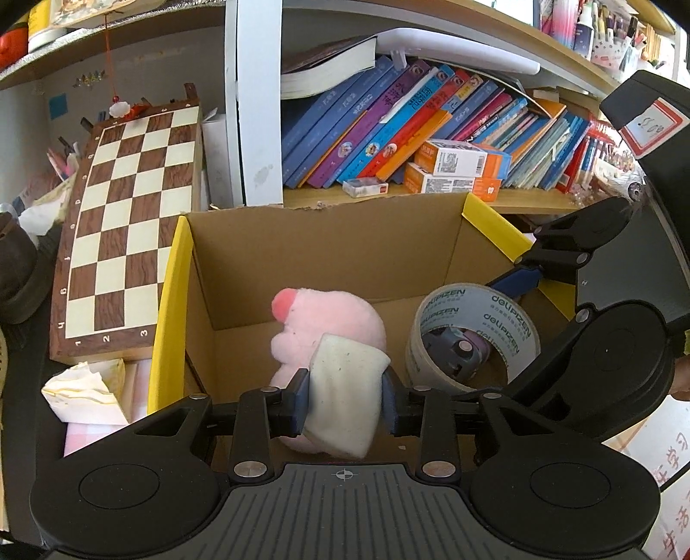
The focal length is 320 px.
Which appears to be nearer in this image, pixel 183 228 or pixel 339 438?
pixel 339 438

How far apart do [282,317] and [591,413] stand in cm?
17.2

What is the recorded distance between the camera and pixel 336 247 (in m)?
0.255

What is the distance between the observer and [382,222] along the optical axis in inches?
9.94

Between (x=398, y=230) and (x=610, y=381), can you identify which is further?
(x=398, y=230)

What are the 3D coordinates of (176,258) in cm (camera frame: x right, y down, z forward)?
(-9.6, -2.2, 16.3)

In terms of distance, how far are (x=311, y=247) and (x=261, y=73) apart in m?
0.174

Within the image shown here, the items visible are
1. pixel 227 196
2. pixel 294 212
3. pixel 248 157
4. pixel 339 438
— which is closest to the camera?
pixel 339 438

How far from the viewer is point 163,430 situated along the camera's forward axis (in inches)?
2.98

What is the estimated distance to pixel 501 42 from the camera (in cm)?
36.1

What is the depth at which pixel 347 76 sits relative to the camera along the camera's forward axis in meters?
0.295

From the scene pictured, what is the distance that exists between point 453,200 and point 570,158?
20.15 inches

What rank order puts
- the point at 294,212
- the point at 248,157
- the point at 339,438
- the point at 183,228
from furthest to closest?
the point at 248,157 > the point at 294,212 > the point at 183,228 > the point at 339,438

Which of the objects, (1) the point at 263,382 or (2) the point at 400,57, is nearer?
(1) the point at 263,382

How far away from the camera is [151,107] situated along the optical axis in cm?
28.5

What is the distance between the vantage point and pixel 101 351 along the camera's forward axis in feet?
0.642

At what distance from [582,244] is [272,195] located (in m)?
0.286

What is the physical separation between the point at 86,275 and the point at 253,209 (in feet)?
0.541

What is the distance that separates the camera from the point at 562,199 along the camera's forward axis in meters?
0.541

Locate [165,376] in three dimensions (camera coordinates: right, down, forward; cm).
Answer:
(-7.2, 3.2, 11.1)

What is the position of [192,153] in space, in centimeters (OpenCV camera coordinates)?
(-15.3, -14.3, 27.1)

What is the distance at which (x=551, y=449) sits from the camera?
0.058 metres

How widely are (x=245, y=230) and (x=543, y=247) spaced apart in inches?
8.02
